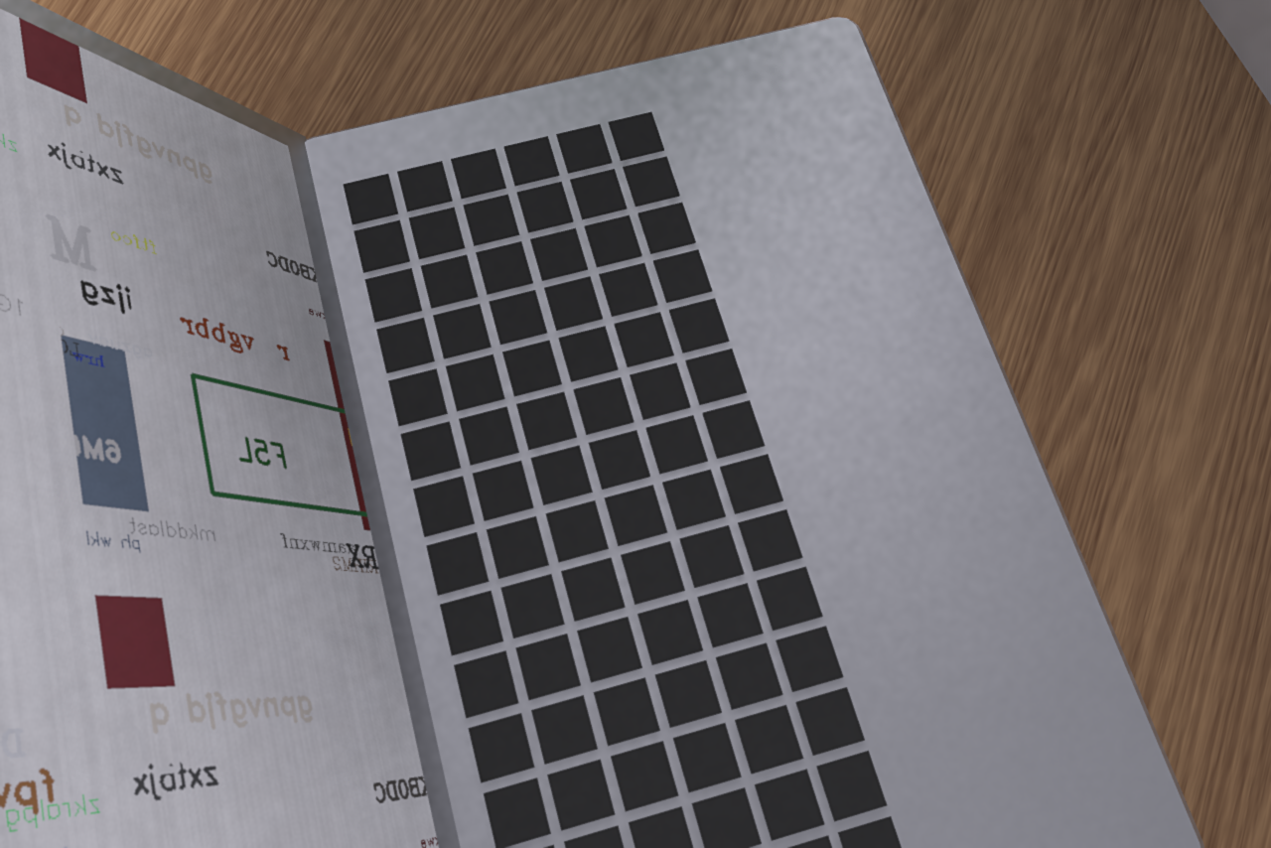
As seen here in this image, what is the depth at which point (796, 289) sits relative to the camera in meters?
0.40

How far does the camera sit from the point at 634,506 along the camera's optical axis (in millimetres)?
373

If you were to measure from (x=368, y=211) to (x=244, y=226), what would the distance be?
50 millimetres

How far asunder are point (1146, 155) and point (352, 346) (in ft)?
0.96

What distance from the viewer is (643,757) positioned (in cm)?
34.7

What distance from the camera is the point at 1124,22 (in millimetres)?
455

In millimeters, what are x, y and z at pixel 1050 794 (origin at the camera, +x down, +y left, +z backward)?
(108, -120, -346)

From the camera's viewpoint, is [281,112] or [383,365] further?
[281,112]

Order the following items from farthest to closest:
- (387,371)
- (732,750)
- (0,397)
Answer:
(387,371) > (732,750) > (0,397)

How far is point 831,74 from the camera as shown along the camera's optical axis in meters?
0.43

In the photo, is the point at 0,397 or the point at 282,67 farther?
the point at 282,67

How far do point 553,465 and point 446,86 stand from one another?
158 millimetres

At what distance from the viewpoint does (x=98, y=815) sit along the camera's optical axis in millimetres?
249

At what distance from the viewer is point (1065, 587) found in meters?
0.37

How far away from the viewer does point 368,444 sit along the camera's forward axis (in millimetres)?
379

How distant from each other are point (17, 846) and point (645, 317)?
23.6cm

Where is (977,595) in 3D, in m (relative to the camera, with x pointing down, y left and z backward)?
(0.053, -0.105, -0.366)

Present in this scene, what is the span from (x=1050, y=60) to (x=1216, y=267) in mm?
100

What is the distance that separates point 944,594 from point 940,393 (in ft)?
0.22

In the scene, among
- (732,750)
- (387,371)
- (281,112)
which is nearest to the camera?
(732,750)

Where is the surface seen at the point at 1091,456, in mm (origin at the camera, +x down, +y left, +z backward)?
(11, -151, -395)

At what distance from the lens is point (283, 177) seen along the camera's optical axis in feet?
1.31

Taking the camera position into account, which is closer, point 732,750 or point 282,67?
point 732,750
